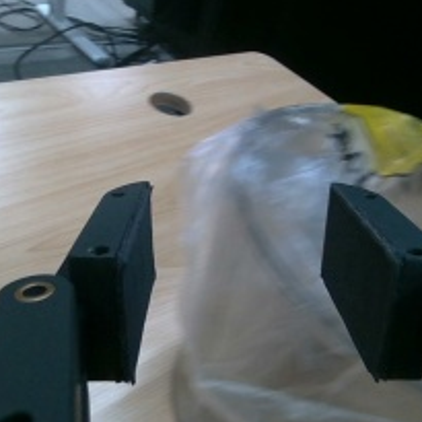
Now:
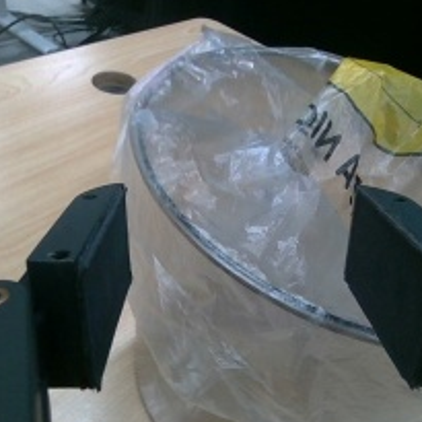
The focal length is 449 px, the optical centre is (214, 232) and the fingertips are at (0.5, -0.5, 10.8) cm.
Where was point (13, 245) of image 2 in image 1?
[65, 246]
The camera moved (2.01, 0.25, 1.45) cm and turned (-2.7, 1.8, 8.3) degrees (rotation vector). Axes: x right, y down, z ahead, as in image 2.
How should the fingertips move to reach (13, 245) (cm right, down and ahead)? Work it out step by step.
Match in image 1: (65, 246)
Lens distortion: small
Without the rotation = (65, 246) rotated by (2.7, -1.8, -8.3) degrees = (52, 248)
Disparity in x = 52 - 13 = 39 px
Pixels from centre = 52 - 214 = -162 px
Depth = (focal length · move right - pixels from centre · move ahead) / disparity = (449 · 2.01 - (-162) · 1.45) / 39 = (902.49 - (-234.9)) / 39 = 1137.39 / 39 = 29.2 cm
Right of the camera = (x - centre x) · depth / focal length = (13 - 214) · 29.2 / 449 = -13.1 cm
Down from the camera = (y - centre y) · depth / focal length = (245 - 232) · 29.2 / 449 = 0.8 cm
From the fingertips = (right, down, depth) - fingertips = (-13.1, 0.8, 29.2) - (0.5, -0.5, 10.8) = (-13.6, 1.3, 18.4) cm
Is that point where the fingertips would close? no
